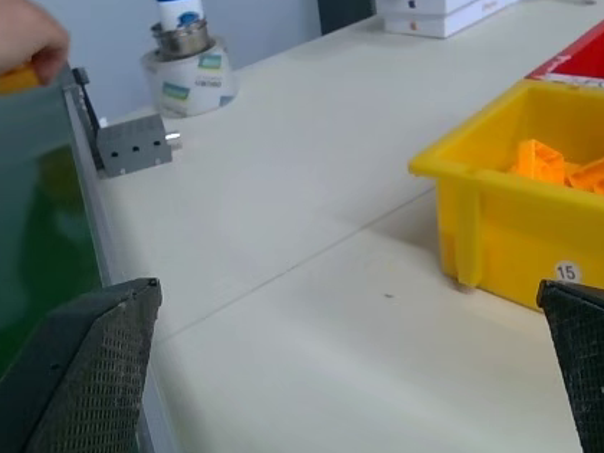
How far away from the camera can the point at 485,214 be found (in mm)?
274

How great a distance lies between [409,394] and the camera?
255mm

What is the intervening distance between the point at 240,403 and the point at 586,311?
0.208m

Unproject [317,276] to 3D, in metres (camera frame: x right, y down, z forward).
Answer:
(0.009, 0.031, 0.346)

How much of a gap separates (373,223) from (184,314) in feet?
0.449

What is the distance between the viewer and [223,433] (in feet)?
0.830

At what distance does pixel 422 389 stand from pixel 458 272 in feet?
0.241

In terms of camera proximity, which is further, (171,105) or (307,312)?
(171,105)

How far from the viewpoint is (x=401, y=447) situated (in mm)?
231

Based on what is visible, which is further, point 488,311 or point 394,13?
point 394,13

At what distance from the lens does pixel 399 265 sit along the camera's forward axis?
1.114ft

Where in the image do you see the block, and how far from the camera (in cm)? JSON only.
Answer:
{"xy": [17, 79], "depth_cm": 39.3}

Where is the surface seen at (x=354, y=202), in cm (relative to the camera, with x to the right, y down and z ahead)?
(3.7, -1.7, 40.9)

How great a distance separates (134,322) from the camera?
91mm

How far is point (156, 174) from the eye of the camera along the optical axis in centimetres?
50.4

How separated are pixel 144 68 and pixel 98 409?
57.0cm

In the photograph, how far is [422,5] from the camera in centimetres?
66.7
